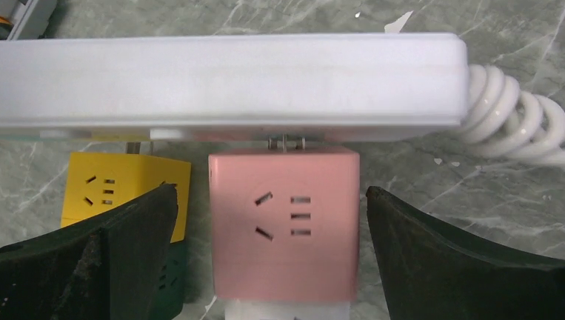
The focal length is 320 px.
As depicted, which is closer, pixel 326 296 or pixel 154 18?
pixel 326 296

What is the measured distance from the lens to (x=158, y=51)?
10.0 centimetres

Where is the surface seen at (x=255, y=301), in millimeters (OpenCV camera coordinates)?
(-11, 55, 127)

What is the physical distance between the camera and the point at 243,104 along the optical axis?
0.099 meters

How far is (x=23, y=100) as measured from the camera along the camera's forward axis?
0.104 m

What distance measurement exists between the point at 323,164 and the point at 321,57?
0.039m

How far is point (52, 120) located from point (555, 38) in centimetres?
25.9

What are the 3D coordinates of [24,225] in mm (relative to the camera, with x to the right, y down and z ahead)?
(-239, 61, 297)

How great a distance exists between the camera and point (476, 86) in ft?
0.366

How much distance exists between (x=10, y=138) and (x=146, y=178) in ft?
0.252

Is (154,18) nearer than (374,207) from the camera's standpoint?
No

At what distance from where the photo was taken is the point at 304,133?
11.8cm

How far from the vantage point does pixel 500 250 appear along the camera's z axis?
7.7cm

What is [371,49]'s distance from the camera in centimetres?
9.7

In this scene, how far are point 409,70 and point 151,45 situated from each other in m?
0.081

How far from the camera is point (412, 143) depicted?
0.211 m

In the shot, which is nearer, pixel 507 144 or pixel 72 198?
pixel 507 144

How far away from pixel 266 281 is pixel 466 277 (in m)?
0.076

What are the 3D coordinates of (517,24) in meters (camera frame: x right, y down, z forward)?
(0.143, -0.083, 0.192)

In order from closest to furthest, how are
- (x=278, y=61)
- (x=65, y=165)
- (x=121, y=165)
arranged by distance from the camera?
1. (x=278, y=61)
2. (x=121, y=165)
3. (x=65, y=165)

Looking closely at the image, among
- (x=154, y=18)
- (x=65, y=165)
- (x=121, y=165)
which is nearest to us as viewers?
(x=121, y=165)

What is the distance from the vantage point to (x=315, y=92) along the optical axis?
0.098 metres

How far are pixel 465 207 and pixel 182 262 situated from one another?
0.204m
